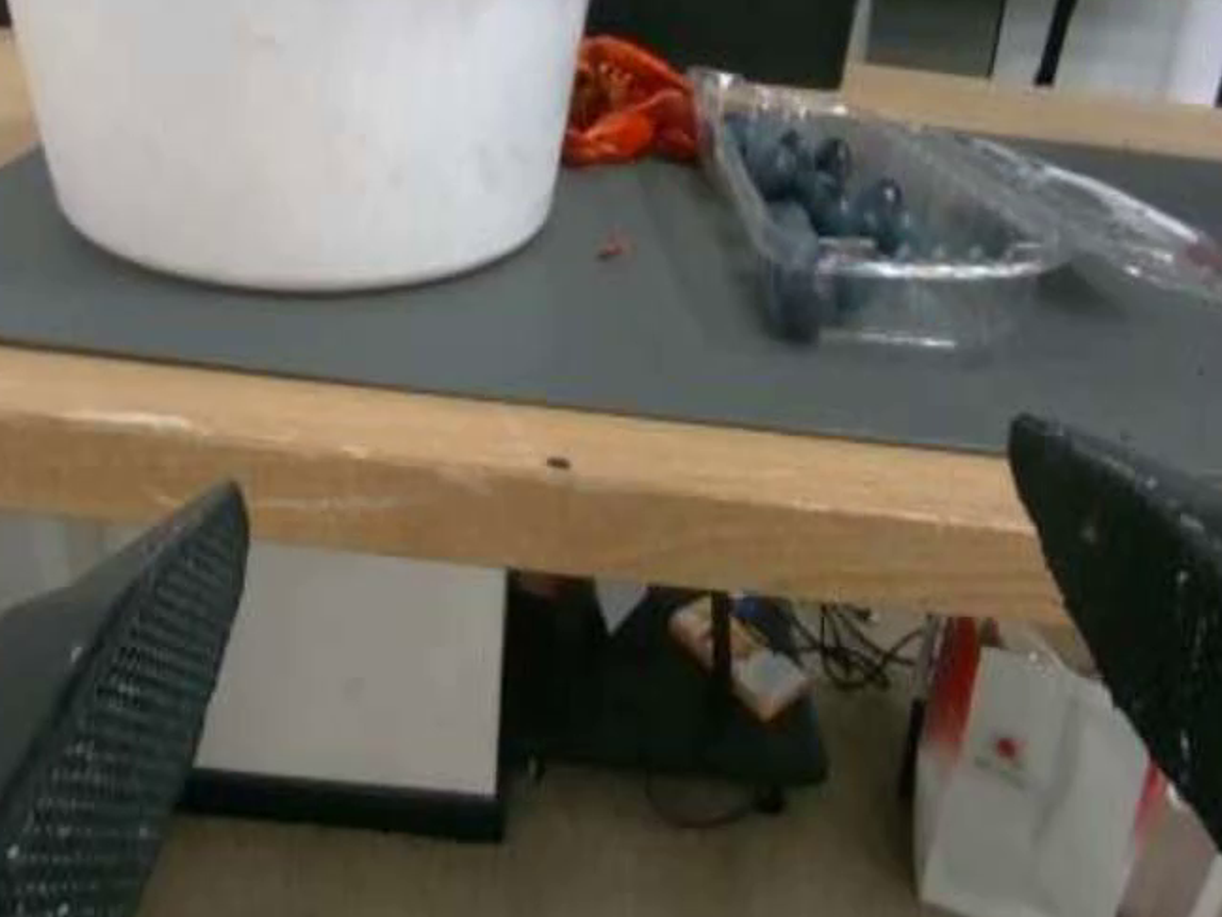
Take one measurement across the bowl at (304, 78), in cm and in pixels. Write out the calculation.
Actual size ~ 18.0 cm
Edge pixels: (17, 43), (567, 110)
Apparent size = sqrt((567 - 17)**2 + (110 - 43)**2) = 554 px
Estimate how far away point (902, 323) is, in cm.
30.6
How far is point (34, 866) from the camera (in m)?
0.07
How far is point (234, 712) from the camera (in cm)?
110.3
